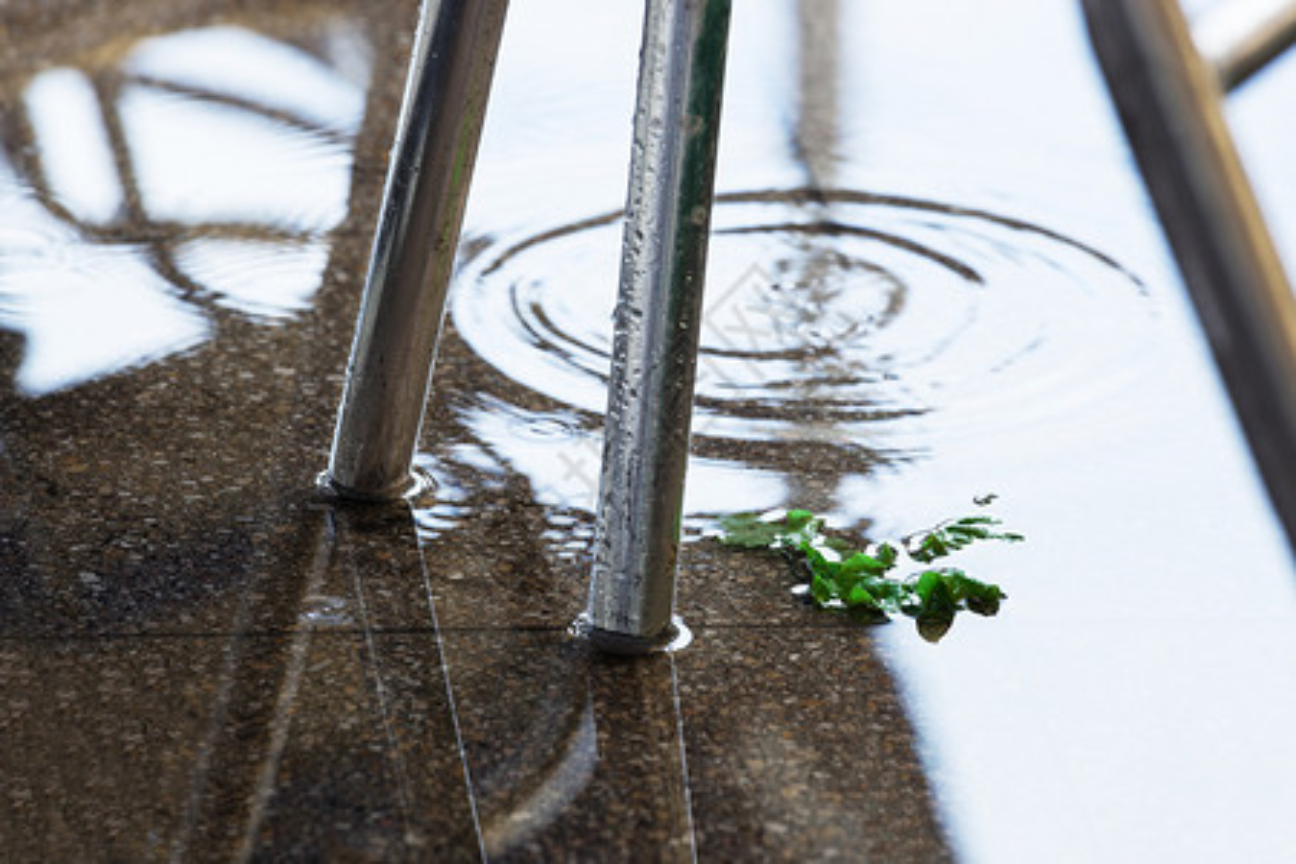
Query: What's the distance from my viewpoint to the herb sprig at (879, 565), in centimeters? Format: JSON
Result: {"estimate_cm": 80.4}
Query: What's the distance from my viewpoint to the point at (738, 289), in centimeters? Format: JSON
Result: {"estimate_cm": 98.7}
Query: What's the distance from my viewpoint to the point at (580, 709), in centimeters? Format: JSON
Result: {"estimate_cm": 73.7}
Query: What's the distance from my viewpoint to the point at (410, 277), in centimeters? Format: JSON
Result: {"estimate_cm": 79.9}
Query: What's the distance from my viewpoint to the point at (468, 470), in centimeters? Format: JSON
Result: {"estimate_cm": 85.7}
